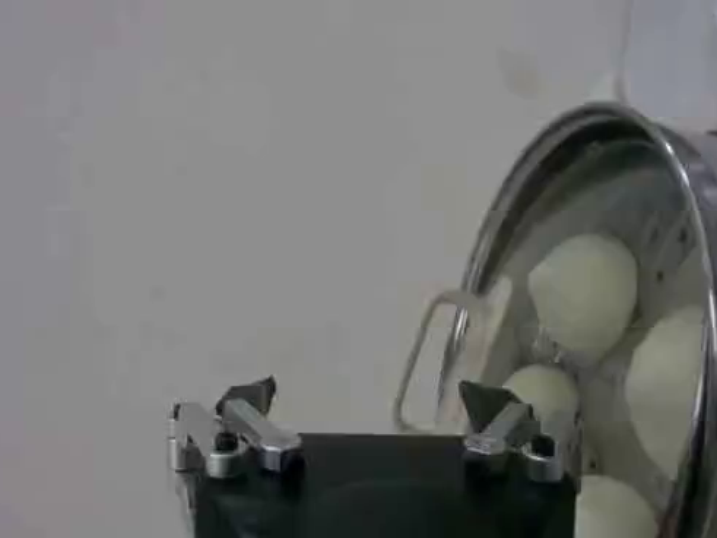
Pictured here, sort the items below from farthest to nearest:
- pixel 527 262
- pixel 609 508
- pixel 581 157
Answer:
pixel 527 262 → pixel 581 157 → pixel 609 508

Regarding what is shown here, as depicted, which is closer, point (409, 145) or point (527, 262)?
point (527, 262)

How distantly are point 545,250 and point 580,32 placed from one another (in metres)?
0.452

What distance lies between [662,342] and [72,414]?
1.962 ft

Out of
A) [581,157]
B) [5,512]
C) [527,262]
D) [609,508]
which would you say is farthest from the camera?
[5,512]

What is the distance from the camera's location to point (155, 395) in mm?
562

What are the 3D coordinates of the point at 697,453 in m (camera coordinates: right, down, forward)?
(0.094, 0.051, 0.135)

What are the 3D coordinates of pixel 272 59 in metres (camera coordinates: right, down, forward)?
(-0.108, -0.261, 0.596)

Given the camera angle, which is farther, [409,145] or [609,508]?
[409,145]

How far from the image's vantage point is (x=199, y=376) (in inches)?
22.37

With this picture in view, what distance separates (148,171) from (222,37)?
192 millimetres

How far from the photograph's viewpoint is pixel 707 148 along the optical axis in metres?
0.181

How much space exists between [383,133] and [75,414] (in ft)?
1.632

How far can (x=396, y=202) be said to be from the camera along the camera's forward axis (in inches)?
23.43

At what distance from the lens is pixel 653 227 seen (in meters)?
0.271

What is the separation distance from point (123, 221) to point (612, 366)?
530 millimetres

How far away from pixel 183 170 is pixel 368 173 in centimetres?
22.6

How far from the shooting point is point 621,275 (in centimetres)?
28.2

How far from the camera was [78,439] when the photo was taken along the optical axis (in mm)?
552

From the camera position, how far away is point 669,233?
0.261m

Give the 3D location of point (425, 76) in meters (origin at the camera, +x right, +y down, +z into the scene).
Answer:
(0.084, -0.241, 0.606)

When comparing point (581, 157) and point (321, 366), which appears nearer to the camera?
point (581, 157)

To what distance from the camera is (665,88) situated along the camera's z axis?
1.754ft
